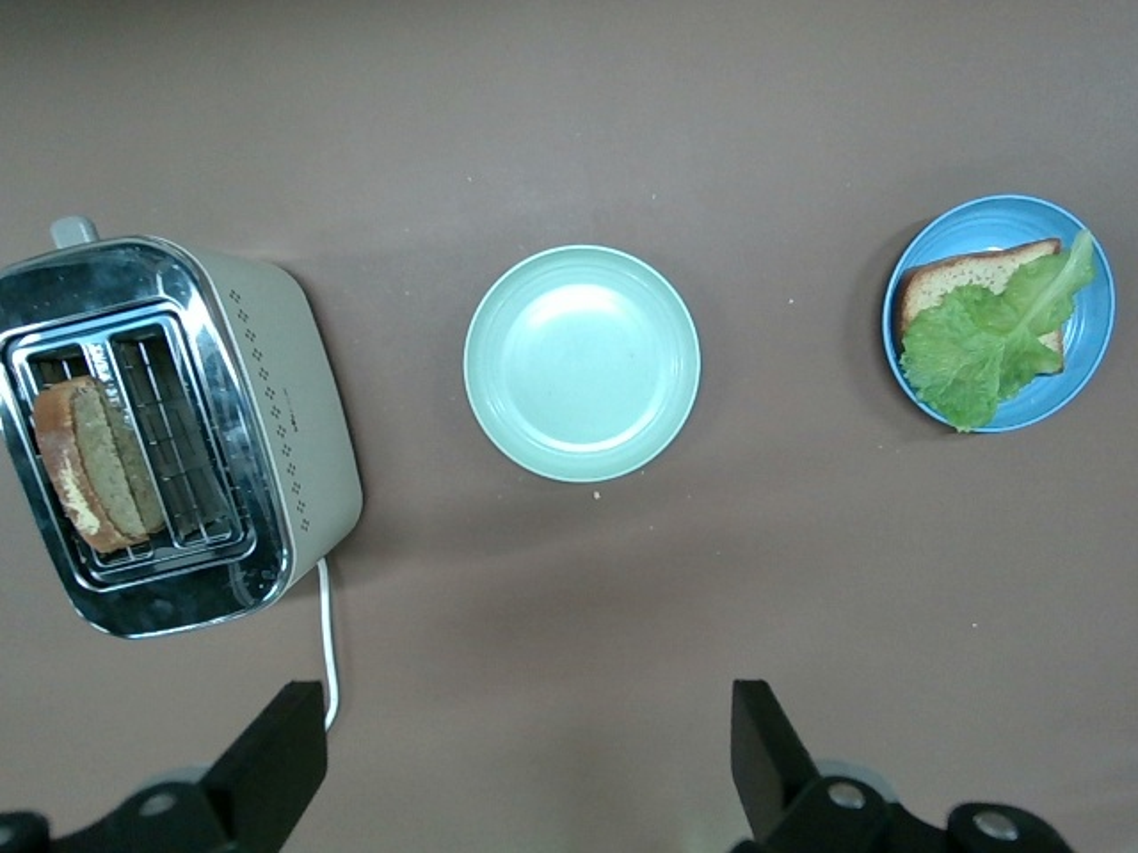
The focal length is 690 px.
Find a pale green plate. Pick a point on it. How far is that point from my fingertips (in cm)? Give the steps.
Where the fingertips would meet: at (531, 694), depth ≈ 16.4 cm
Pale green plate: at (582, 363), depth ≈ 59.3 cm
Forward = object depth - fingertip depth = 59.3 - 16.4 = 42.9 cm
Right of the fingertips ≈ 1.7 cm
Down from the fingertips ≈ -12.3 cm
Straight-line distance = √(forward² + right² + down²) = √(42.9² + 1.7² + (-12.3)²) = 44.7 cm
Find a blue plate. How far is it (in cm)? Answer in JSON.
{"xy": [1096, 306], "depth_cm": 58.5}
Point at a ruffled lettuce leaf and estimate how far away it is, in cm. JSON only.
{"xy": [987, 340], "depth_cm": 55.9}
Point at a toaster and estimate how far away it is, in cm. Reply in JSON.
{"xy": [303, 427], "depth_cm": 49.9}
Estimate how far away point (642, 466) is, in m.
0.617
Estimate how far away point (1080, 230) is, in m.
0.573
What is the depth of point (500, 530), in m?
0.624
